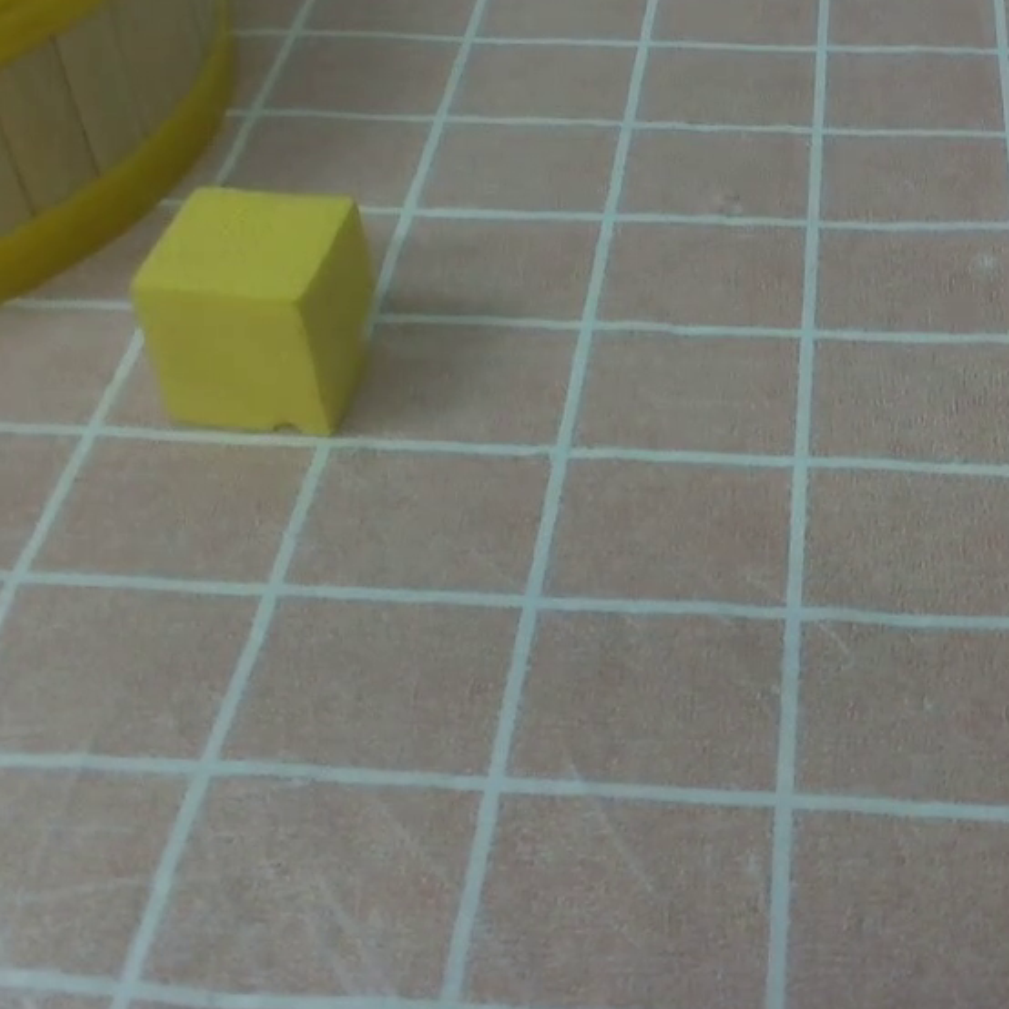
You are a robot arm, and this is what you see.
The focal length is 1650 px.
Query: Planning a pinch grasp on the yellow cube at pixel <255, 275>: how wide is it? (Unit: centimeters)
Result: 4.6 cm
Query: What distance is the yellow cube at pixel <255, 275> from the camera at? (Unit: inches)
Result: 12.6 in
